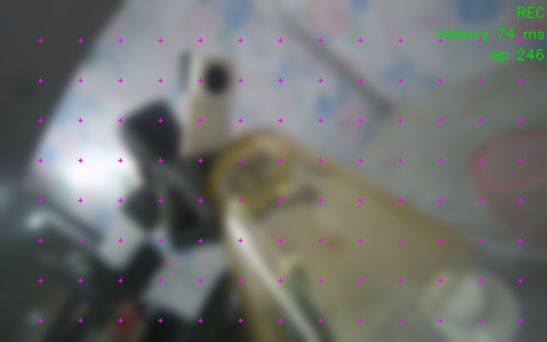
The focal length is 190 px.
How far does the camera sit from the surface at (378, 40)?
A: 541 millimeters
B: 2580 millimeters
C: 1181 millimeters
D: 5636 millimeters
A
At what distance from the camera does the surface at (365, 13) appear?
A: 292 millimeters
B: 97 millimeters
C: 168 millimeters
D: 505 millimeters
D
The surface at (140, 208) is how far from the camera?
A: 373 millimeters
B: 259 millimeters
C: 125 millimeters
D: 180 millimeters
B
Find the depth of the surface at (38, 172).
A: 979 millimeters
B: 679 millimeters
B
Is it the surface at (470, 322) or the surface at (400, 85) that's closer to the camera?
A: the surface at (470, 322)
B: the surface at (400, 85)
A
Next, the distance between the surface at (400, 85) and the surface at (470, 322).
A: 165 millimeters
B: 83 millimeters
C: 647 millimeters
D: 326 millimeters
C
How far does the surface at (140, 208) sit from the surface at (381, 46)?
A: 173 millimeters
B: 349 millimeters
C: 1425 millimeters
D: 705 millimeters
D
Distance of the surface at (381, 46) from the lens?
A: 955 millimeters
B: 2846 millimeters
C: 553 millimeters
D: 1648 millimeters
C
